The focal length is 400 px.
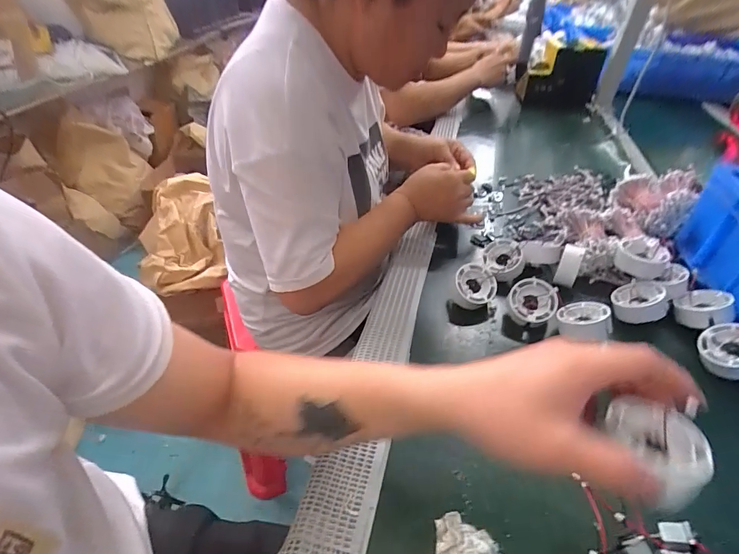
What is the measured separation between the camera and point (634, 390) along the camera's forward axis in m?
0.271

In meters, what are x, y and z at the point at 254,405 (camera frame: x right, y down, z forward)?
(-0.096, 0.108, 0.333)

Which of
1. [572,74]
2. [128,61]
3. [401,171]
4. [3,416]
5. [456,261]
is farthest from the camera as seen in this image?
[128,61]

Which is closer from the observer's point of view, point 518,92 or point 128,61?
point 518,92

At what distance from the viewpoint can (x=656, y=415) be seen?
0.253m

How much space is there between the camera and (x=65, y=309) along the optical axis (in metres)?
0.211

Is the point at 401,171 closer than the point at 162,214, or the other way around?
the point at 401,171

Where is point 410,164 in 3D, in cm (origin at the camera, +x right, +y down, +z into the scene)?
(8.0, -22.0, 77.7)

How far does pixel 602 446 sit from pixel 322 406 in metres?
0.186

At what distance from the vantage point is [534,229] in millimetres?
643

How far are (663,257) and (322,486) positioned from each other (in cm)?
47.6

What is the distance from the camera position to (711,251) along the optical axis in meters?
0.515

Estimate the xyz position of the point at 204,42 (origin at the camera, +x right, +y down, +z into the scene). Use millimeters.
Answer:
(-773, -1100, 1867)

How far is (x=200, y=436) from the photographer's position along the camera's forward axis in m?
0.339

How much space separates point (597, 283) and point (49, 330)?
57.8 cm

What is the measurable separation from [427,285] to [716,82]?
1.267 meters

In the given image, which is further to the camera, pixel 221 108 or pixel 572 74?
pixel 572 74

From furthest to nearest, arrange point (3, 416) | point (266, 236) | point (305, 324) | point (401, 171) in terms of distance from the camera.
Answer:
point (401, 171) → point (305, 324) → point (266, 236) → point (3, 416)

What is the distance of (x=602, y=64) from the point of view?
1050 millimetres

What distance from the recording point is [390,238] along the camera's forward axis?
1.868 feet

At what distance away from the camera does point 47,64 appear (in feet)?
3.916

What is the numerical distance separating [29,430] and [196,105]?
1876mm

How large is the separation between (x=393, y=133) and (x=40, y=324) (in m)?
0.629
